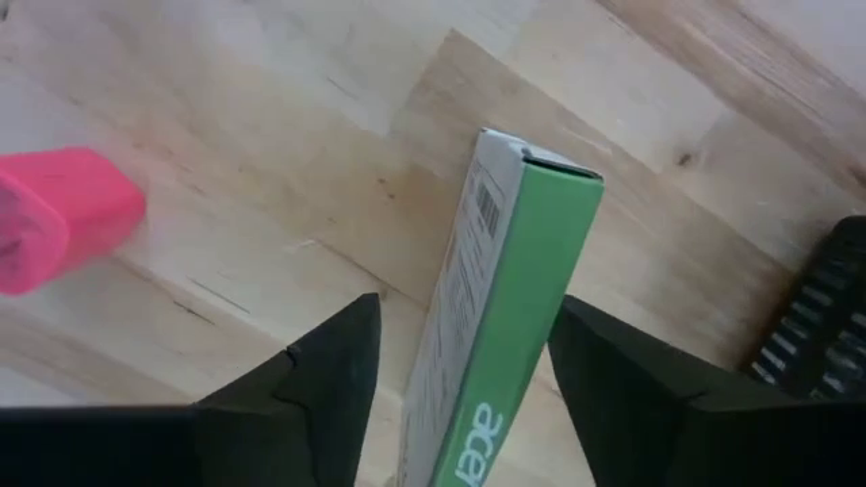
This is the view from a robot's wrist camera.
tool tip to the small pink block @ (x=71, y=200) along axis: 30 mm
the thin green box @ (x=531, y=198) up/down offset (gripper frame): up 37 mm
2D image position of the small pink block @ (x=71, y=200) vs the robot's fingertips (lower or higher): higher
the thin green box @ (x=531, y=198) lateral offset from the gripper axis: right 6 mm
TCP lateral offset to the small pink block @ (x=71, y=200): left 117 mm
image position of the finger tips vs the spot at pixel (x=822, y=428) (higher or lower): higher
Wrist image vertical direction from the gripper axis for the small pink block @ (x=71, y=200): up
